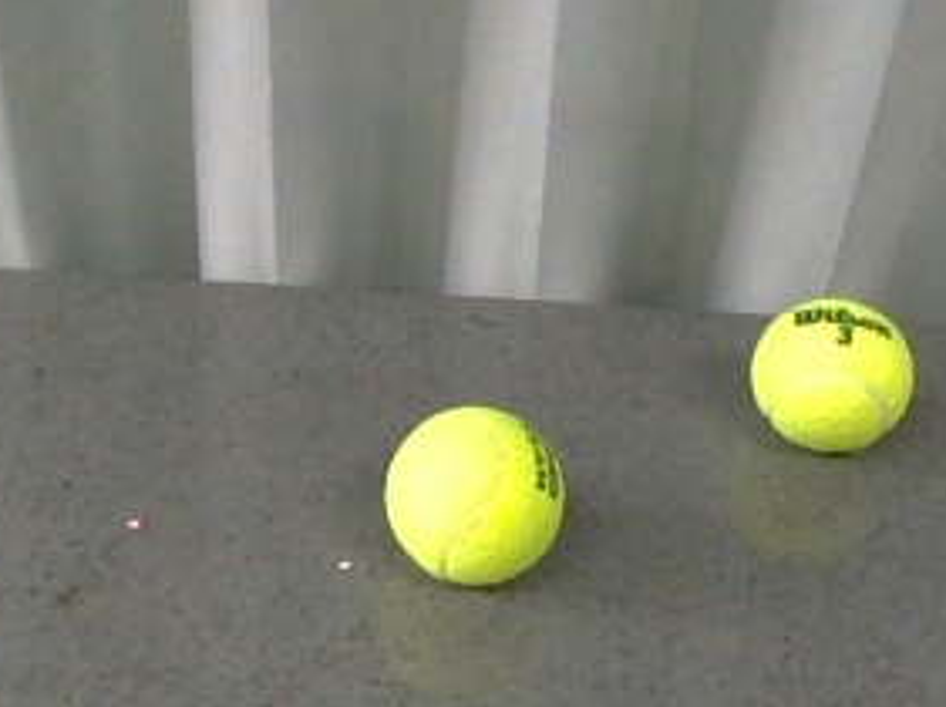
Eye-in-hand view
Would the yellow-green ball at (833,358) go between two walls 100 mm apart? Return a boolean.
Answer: True
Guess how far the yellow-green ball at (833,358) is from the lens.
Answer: About 574 mm.
